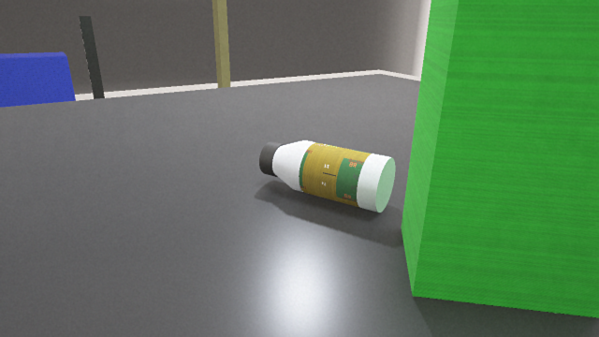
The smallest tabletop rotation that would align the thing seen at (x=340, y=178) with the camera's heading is 60 deg.
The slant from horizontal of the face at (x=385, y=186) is 90 deg.
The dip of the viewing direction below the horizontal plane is 22 deg.
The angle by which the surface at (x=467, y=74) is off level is 90 deg.
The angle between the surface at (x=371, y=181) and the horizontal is 64 deg.
